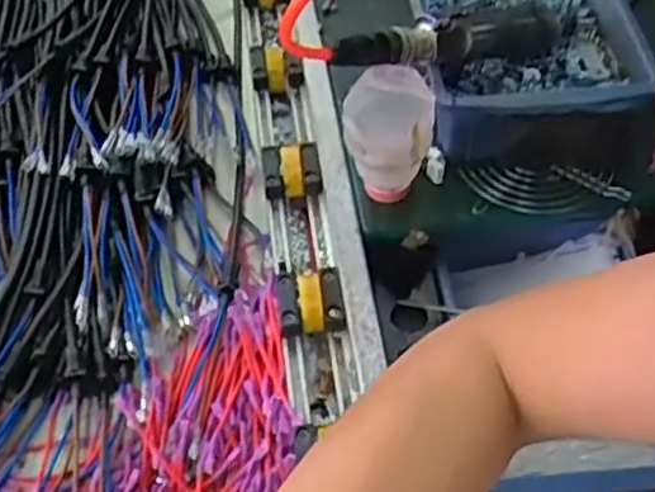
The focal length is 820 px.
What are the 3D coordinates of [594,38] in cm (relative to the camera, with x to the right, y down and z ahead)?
(23.4, -18.2, 71.0)

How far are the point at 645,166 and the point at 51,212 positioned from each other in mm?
523

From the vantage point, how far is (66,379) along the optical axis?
652mm

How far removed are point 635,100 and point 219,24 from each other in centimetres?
50.9

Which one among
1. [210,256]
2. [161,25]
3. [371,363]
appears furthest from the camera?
[161,25]

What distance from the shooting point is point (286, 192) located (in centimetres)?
75.0

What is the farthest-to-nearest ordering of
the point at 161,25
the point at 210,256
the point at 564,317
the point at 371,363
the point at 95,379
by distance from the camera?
the point at 161,25
the point at 210,256
the point at 95,379
the point at 371,363
the point at 564,317

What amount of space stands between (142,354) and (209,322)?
6.0 centimetres

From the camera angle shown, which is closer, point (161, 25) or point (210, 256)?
point (210, 256)

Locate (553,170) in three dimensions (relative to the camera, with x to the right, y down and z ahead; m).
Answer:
(0.189, -0.063, 0.681)

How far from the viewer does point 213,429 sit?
24.53 inches

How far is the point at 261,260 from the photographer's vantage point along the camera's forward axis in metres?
0.73

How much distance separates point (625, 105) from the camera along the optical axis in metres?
0.64

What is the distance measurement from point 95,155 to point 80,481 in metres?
0.30

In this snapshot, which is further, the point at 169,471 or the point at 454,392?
the point at 169,471

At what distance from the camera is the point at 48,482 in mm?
627

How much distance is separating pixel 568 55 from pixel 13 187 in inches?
20.06

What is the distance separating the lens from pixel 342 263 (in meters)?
0.64

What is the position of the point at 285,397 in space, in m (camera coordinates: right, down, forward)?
(-0.032, 0.115, 0.622)

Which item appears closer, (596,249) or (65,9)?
(596,249)

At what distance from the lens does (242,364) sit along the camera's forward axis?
2.146 feet

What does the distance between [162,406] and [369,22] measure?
0.44m

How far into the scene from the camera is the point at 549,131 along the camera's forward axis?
655 mm
